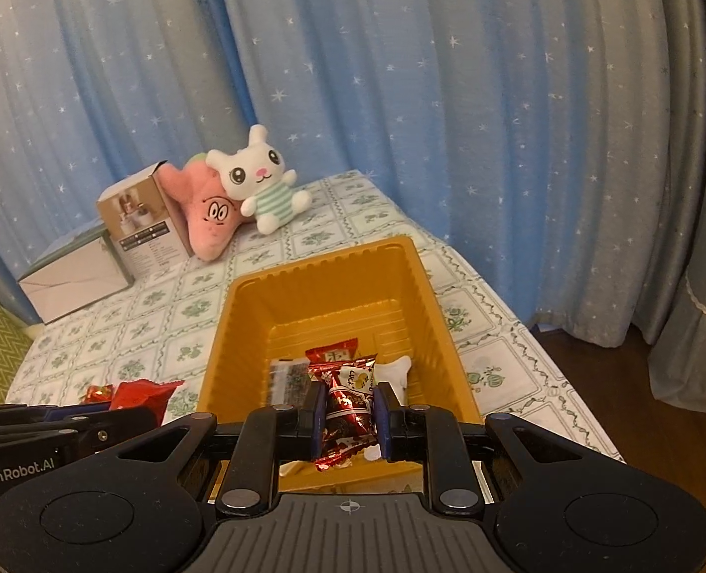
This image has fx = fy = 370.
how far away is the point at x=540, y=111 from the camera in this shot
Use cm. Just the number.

77.9

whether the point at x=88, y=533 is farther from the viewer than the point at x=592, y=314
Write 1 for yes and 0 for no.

0

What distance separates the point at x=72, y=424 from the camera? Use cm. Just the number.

11.6

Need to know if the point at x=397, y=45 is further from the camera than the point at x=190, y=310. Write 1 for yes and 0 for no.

1

